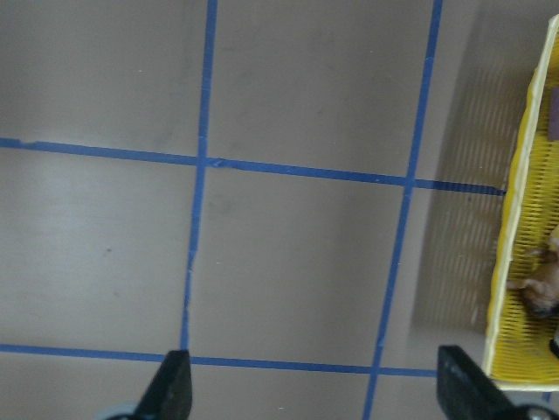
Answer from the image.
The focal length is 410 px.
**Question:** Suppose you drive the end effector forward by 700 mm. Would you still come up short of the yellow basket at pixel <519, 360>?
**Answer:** No

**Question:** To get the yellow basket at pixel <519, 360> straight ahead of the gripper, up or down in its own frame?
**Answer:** Down

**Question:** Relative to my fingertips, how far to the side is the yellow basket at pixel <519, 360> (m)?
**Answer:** Right: 0.271 m

